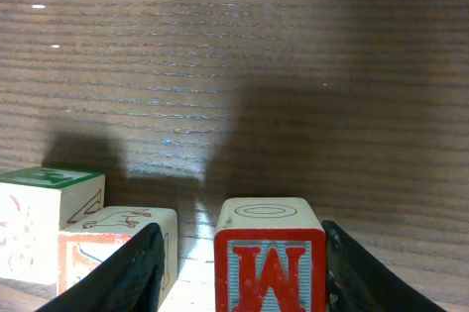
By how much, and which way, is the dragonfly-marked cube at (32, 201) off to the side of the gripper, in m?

Left 0.063 m

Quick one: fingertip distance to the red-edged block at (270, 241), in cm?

1.8 cm

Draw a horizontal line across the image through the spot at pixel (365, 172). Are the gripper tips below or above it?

Below

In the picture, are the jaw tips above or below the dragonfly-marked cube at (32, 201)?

Below

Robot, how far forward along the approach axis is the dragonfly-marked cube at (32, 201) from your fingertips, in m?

0.009 m

